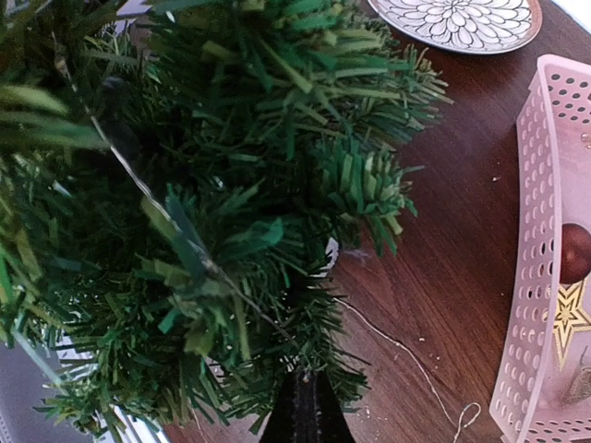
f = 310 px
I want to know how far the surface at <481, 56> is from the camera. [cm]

~26.5 cm

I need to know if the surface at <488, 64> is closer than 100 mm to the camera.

no

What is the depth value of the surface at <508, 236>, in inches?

~8.8 in

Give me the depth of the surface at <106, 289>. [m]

~0.086 m

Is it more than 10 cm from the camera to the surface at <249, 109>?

no

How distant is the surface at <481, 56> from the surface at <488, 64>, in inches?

~0.5 in

